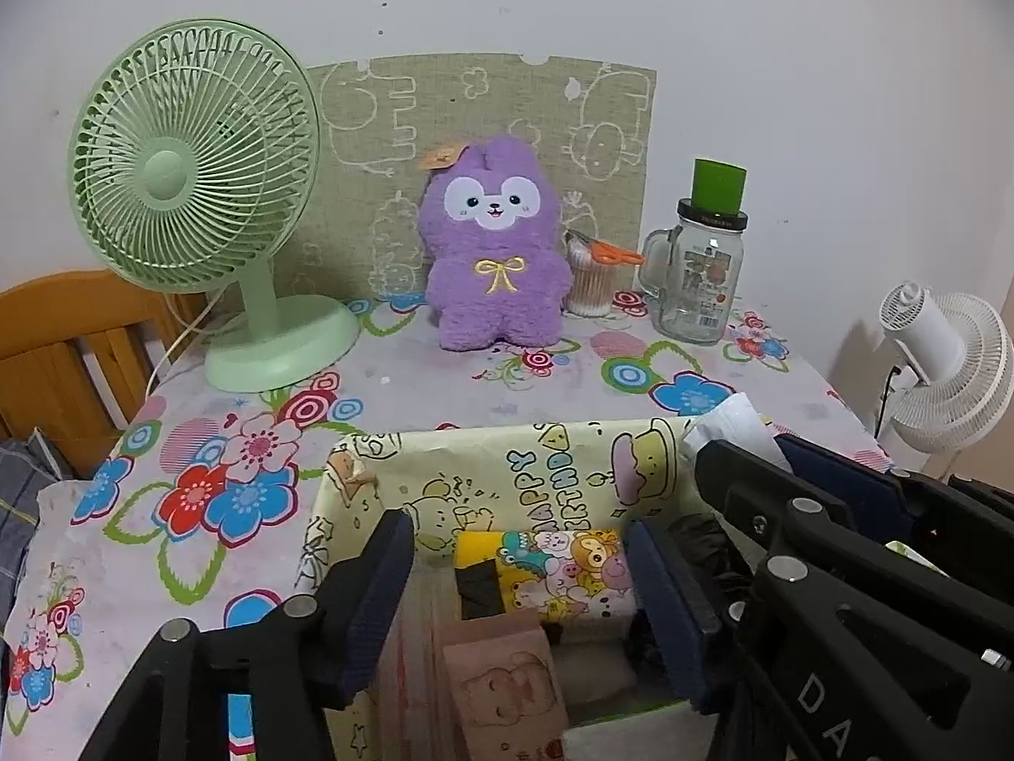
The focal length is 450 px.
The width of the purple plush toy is 12 centimetres.
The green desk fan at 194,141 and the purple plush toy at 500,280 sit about 28 centimetres from each other.
